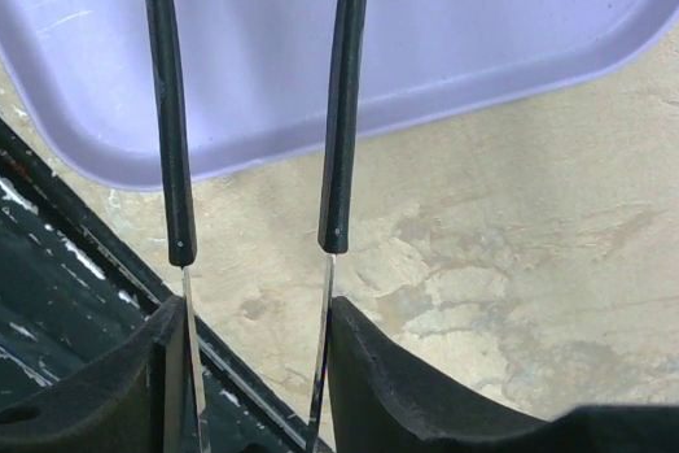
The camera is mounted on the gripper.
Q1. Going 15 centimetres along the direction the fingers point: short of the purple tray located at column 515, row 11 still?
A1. No.

